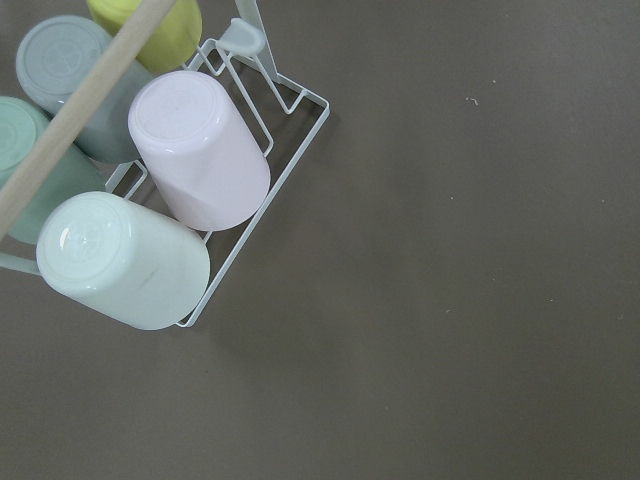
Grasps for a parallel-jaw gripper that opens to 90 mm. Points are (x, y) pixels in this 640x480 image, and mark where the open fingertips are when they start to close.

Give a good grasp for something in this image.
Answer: [[211, 77], [285, 50]]

